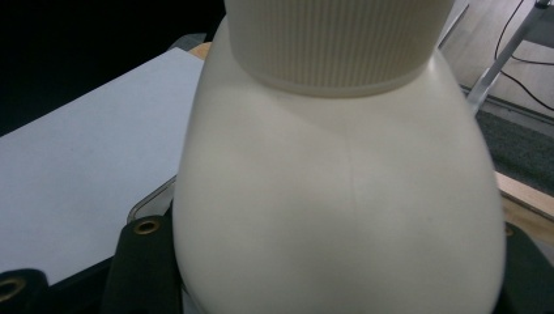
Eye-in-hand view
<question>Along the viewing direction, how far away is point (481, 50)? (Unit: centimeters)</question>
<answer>158.6 cm.</answer>
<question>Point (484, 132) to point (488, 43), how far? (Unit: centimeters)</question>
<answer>78.1 cm.</answer>
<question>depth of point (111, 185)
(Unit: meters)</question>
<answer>0.258 m.</answer>
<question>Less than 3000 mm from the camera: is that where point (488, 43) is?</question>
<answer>Yes.</answer>
